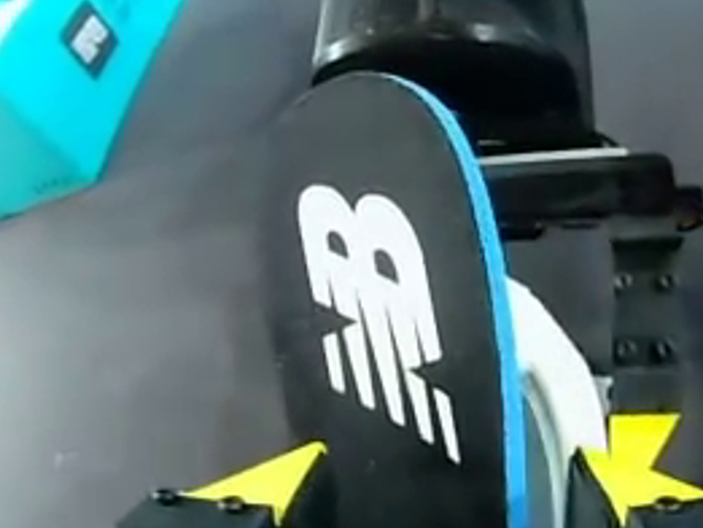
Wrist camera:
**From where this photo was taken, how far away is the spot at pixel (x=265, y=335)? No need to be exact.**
It's roughly 29 centimetres from the lens.

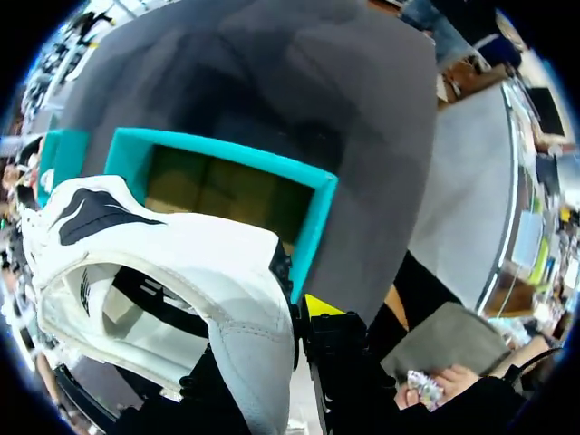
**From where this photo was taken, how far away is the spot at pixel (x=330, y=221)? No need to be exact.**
It's roughly 36 centimetres from the lens.

